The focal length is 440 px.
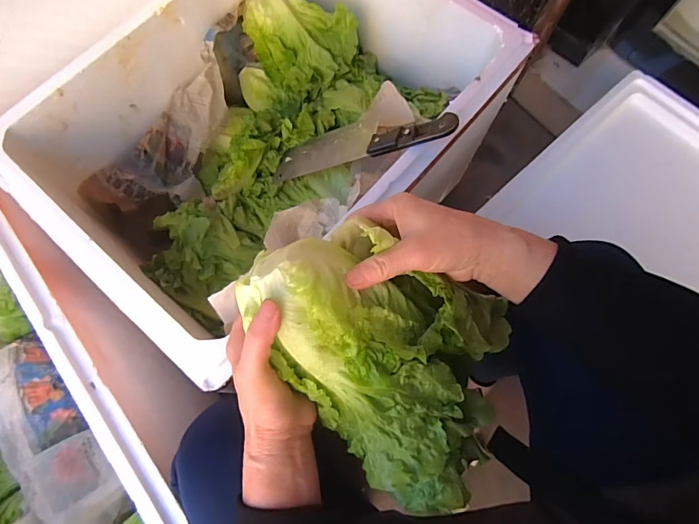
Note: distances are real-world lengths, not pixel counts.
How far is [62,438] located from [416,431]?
1.938 ft

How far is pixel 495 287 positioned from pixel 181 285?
427mm

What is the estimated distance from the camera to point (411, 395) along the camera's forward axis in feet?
1.08

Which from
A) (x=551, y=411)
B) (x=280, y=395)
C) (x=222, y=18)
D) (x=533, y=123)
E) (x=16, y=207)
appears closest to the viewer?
(x=280, y=395)

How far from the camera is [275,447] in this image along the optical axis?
326 millimetres

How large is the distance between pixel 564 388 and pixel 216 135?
0.63 metres

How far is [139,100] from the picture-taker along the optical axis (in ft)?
2.13

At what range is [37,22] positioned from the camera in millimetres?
549

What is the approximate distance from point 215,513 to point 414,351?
0.810 ft

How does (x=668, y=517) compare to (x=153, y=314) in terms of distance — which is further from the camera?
(x=153, y=314)

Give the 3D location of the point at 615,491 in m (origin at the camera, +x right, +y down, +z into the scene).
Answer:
(0.228, 0.197, 0.393)

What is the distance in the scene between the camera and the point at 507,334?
38.6 centimetres

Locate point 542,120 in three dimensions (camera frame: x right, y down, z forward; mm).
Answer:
(441, -326, 1006)

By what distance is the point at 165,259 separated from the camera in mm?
613

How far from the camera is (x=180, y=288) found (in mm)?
597

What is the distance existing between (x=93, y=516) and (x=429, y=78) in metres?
0.86

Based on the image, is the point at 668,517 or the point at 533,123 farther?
the point at 533,123

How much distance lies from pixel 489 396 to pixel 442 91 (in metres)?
0.52

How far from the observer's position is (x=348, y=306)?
32.0cm

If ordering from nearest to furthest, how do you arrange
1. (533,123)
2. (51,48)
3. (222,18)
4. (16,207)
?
(16,207)
(51,48)
(222,18)
(533,123)

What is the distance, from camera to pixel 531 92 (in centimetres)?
98.7

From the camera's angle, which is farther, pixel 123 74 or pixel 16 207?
pixel 123 74

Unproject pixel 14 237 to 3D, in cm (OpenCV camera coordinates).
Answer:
(-39.8, -3.0, 50.1)
